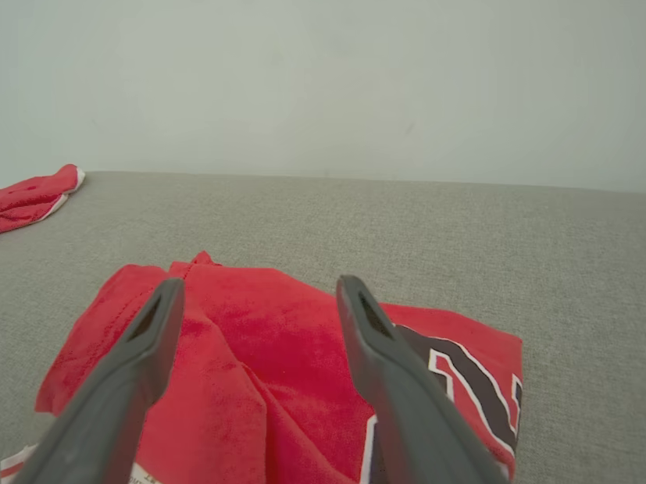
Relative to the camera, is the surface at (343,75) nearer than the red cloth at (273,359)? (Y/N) N
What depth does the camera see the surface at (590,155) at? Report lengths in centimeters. 47.9 cm, roughly.
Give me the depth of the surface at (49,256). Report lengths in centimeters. Roughly 33.6 cm.
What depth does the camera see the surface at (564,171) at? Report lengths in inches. Roughly 19.5 in.
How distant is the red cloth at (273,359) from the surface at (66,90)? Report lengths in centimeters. They're about 76.4 cm apart.
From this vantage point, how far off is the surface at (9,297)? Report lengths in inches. 11.4 in or so.
